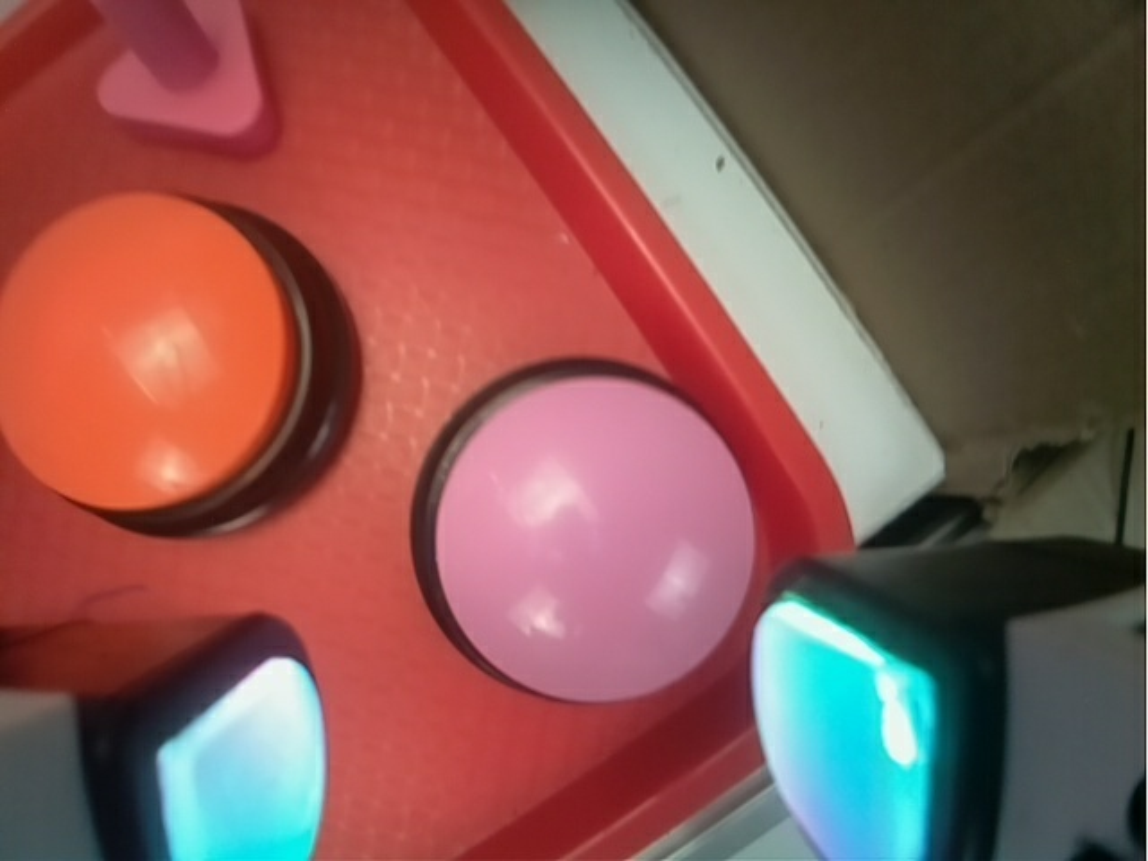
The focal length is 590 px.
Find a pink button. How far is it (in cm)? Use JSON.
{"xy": [592, 528], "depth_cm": 12.6}
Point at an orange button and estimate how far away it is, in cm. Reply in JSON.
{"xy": [144, 350], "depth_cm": 12.2}
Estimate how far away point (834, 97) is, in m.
0.14
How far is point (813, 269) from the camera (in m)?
0.18
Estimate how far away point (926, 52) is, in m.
0.12
